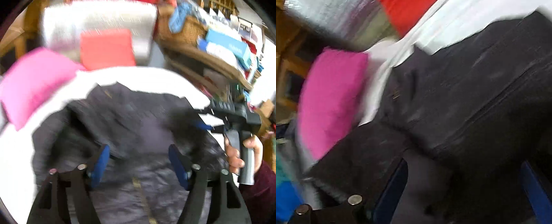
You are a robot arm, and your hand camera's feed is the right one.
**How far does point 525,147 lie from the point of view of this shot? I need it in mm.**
About 124 mm.

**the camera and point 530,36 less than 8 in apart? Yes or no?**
yes

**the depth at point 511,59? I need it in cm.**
That's 15.0 cm.

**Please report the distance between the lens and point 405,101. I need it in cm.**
About 33.7 cm.

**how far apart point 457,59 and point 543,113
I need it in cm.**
I'd say 16.7 cm.

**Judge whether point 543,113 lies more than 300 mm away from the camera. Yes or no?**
no

